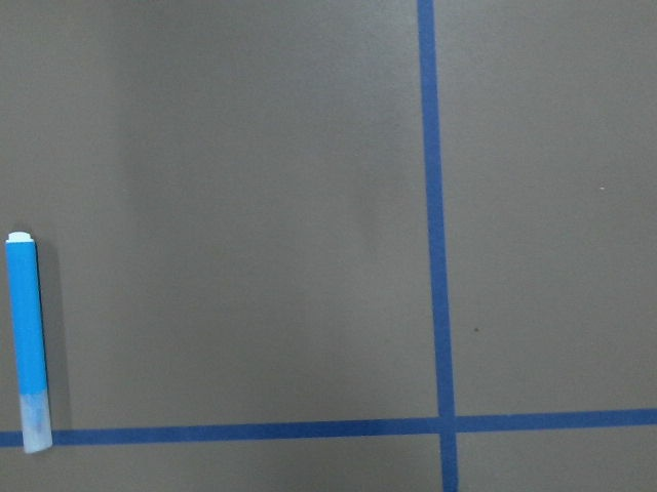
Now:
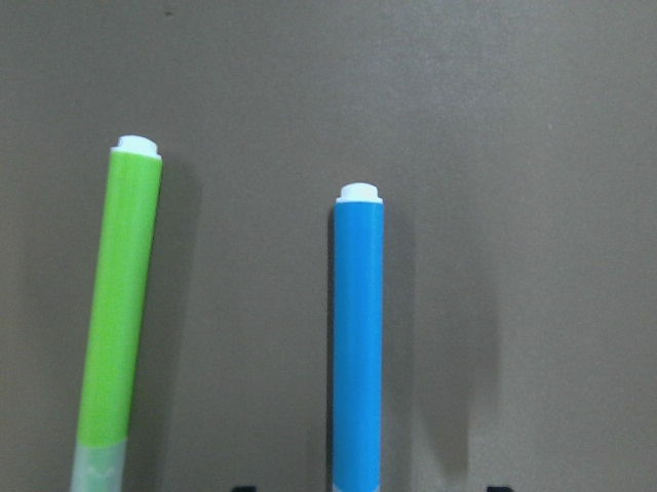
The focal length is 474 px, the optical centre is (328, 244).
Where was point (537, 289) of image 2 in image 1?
[122, 277]
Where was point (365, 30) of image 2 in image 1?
[21, 148]
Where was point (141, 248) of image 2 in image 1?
out of view
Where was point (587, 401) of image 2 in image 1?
[155, 336]
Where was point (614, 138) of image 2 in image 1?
[157, 192]
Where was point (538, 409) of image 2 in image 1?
[129, 342]
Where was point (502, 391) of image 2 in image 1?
[109, 333]
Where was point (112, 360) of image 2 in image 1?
out of view
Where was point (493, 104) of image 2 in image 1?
[90, 180]
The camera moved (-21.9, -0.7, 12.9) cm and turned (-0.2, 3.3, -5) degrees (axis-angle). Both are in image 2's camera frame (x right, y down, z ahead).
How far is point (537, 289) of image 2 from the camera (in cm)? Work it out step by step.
Match in image 1: (122, 277)
Lens distortion: small
With the camera's turn undone = (122, 277) rotated by (0.2, -3.3, 5) degrees = (87, 256)
Shift in x = 87 − 537 = -450 px
Pixels from centre = 87 − 328 = -241 px
Depth = (focal length × move right − pixels from centre × move ahead) ÷ shift = (474 × (-21.9) − (-241) × 12.9) ÷ (-450) = (-10380.6 − (-3108.9)) ÷ (-450) = -7271.7 ÷ (-450) = 16.2 cm
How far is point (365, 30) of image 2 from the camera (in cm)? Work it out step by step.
Match in image 1: (21, 148)
Lens distortion: small
With the camera's turn undone = (21, 148) rotated by (0.2, -3.3, 5) degrees = (-9, 114)
Shift in x = -9 − 365 = -374 px
Pixels from centre = -9 − 328 = -337 px
Depth = (focal length × move right − pixels from centre × move ahead) ÷ shift = (474 × (-21.9) − (-337) × 12.9) ÷ (-374) = (-10380.6 − (-4347.3)) ÷ (-374) = -6033.3 ÷ (-374) = 16.1 cm
